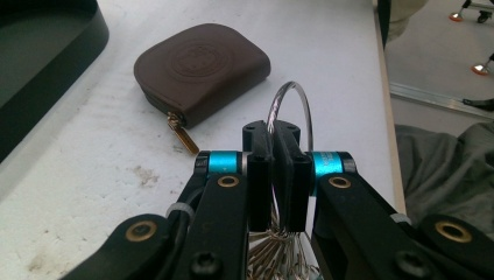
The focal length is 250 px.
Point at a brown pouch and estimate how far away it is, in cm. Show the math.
Location: (200, 70)
Endpoints: (150, 102), (245, 38)
Size in the image = √((245 - 150)² + (102 - 38)²) = 115 px
True size ≈ 10.5 cm
Depth = focal length · true size / size in the image = 250 · 10.5 / 115 = 22.8 cm
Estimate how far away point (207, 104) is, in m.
0.20
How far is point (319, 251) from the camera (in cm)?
7.4
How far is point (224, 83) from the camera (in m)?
0.21
